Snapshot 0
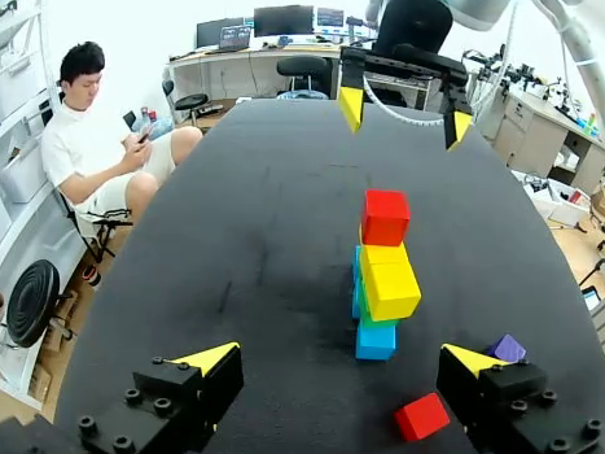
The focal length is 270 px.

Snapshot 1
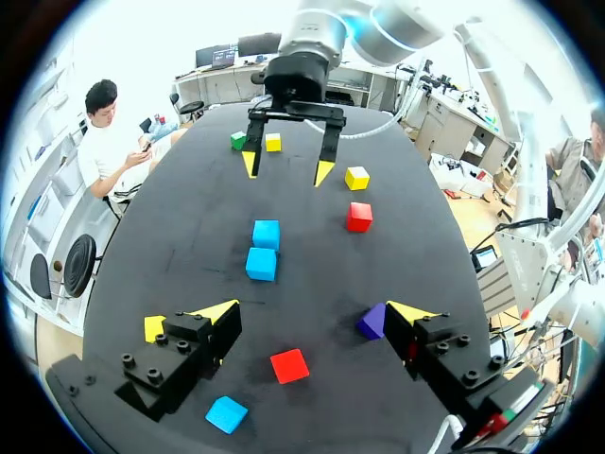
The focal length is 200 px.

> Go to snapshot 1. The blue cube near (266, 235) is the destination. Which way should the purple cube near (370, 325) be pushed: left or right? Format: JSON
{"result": "left"}
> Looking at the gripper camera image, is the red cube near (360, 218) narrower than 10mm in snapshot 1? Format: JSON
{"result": false}
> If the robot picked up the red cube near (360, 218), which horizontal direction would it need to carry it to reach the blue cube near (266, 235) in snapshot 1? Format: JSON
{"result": "left"}
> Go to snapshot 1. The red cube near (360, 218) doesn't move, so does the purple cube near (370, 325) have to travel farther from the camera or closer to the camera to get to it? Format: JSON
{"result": "farther"}
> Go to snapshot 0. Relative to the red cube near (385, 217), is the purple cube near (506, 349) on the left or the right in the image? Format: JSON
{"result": "right"}
